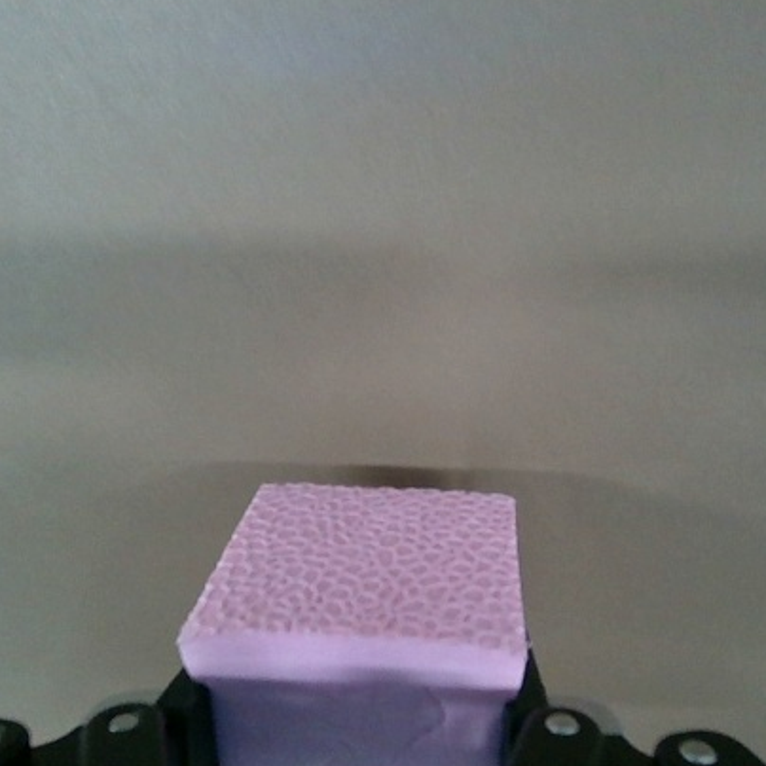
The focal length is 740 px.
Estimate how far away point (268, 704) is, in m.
0.13
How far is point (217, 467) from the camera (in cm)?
20.4
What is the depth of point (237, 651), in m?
0.12
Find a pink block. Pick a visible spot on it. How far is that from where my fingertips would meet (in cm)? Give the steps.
Where the fingertips would meet: pixel (369, 680), depth ~ 16.4 cm
Pink block: pixel (353, 636), depth ~ 12.4 cm
Forward = object depth - fingertip depth = 12.4 - 16.4 = -4.0 cm
Right of the fingertips ~ 0.0 cm
Down from the fingertips ~ -2.3 cm
Total distance = sqrt(forward**2 + right**2 + down**2) = sqrt((-4.0)**2 + 0.0**2 + (-2.3)**2) = 4.6 cm
